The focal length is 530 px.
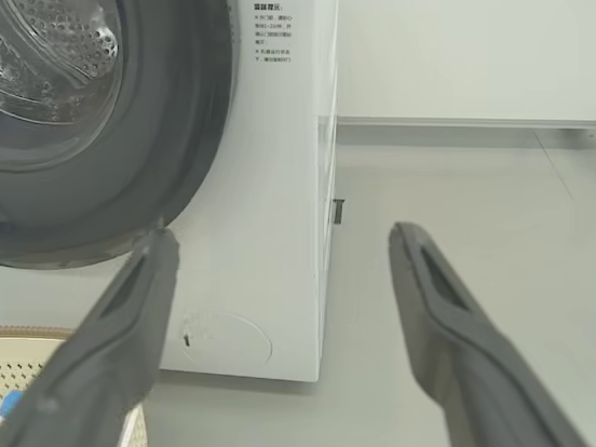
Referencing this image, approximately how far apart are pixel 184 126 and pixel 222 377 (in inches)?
15.02

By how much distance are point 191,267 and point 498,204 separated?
2.093ft

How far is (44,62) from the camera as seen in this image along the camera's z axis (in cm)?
47.4

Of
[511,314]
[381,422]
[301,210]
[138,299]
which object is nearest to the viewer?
[138,299]

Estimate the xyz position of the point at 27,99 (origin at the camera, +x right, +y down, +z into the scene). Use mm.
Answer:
(-260, -118, 498)

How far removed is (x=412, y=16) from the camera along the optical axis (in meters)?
0.97

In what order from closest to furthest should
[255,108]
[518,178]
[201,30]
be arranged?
[201,30], [255,108], [518,178]

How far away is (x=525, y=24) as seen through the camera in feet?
3.19

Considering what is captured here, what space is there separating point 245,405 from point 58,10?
47.3 centimetres

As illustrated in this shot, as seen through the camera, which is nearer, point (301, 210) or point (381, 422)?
point (301, 210)

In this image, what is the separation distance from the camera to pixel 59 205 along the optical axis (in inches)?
19.21

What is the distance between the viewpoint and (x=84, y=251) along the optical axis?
0.51 metres

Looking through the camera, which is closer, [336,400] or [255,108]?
[255,108]

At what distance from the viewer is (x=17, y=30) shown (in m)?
0.46

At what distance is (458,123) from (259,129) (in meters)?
0.76

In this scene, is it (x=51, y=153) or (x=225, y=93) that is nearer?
(x=225, y=93)

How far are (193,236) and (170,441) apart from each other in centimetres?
25.0

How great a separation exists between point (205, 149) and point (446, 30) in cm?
73.4

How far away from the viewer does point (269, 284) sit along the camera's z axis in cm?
55.4

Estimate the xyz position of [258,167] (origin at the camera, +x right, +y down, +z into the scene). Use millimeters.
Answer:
(-35, -49, 472)

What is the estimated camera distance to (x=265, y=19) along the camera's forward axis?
393 millimetres

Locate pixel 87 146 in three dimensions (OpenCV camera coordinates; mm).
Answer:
(-190, -69, 476)

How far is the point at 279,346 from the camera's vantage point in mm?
610
